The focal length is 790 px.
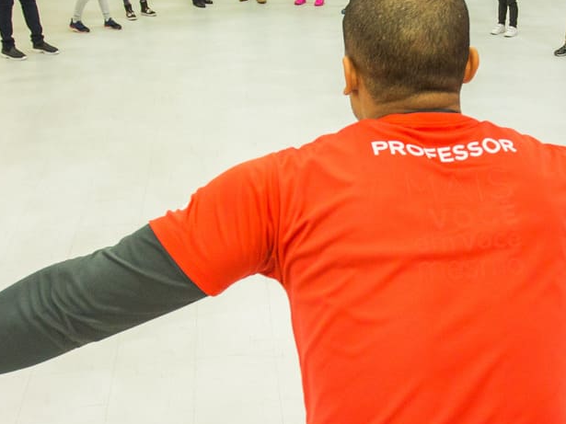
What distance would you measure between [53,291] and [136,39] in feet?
22.7

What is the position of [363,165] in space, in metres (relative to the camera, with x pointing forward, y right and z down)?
(0.96, 0.10, -0.05)

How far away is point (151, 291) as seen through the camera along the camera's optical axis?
103cm

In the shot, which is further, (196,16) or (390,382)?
(196,16)

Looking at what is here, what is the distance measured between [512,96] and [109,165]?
2881mm

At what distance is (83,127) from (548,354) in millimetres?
4822

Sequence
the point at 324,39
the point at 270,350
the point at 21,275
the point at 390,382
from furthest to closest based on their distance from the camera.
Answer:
the point at 324,39
the point at 21,275
the point at 270,350
the point at 390,382

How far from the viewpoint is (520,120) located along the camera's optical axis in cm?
525

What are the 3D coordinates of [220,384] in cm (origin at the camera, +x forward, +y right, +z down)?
(282, -22, 63)

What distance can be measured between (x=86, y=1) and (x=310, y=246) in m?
7.64

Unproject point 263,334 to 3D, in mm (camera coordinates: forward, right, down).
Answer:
(3100, -73, 490)

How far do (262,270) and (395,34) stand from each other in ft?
1.18

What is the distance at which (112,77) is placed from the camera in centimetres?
650

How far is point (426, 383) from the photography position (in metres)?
0.87

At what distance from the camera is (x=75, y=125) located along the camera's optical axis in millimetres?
5455

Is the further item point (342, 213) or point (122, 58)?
point (122, 58)

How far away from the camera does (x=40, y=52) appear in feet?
23.9

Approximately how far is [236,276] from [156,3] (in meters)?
8.62

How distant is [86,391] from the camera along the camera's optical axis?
282 cm

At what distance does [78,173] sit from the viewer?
4.67m

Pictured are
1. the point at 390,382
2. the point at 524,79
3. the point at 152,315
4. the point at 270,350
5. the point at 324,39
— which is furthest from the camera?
the point at 324,39

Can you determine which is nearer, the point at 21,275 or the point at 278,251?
the point at 278,251

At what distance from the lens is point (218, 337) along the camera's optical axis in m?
3.10
